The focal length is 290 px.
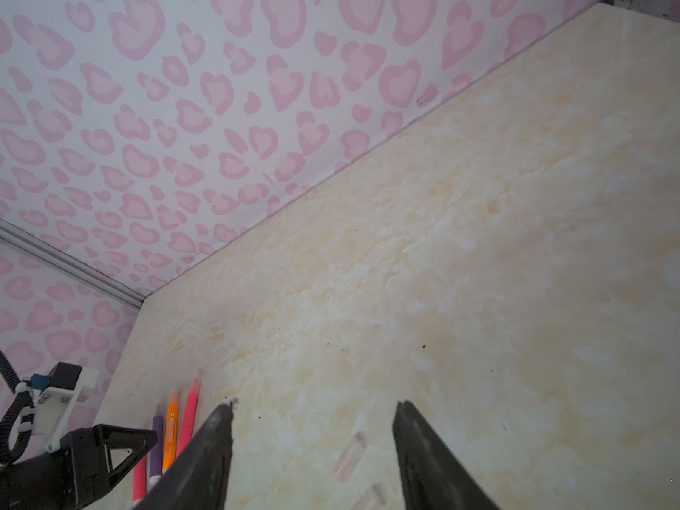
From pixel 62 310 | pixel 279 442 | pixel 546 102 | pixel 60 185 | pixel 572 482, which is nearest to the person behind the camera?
pixel 572 482

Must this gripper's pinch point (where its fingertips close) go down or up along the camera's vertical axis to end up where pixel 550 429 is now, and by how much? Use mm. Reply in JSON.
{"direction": "down", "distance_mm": 70}

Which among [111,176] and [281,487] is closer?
[281,487]

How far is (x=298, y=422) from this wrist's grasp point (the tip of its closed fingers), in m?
0.28

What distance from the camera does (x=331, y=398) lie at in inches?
12.91

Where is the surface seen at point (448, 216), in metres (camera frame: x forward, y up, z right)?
(0.377, 0.045, 0.135)

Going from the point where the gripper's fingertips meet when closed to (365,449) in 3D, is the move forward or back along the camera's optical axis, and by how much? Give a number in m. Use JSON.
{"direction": "forward", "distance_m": 0.188}

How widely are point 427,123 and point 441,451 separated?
0.52 m

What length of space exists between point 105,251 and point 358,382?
0.77 metres

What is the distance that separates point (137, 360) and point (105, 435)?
0.40m

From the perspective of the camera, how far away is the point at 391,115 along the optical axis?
0.55 m

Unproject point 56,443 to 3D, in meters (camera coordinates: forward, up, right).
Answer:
(0.268, -0.185, -0.297)

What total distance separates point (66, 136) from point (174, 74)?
0.26 m

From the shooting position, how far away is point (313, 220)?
1.759ft

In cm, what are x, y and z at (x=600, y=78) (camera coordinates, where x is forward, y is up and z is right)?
(37.1, 19.5, 30.4)

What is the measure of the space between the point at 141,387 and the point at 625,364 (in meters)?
0.72

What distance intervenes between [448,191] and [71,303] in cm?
93.5

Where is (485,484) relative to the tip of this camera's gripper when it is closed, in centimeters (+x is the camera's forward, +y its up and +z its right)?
(13.4, -11.2, 12.0)

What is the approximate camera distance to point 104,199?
0.60 metres

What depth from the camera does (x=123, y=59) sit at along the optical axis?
0.44 metres

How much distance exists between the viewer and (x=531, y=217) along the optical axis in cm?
32.2

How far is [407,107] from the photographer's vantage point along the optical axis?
545 mm

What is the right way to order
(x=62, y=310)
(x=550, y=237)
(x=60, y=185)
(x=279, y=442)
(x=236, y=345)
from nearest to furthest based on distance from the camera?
1. (x=550, y=237)
2. (x=279, y=442)
3. (x=236, y=345)
4. (x=60, y=185)
5. (x=62, y=310)

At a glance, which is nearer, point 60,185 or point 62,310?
point 60,185

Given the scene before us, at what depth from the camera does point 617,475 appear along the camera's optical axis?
0.660 ft

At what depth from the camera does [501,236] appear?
12.92 inches

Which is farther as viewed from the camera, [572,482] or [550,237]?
[550,237]
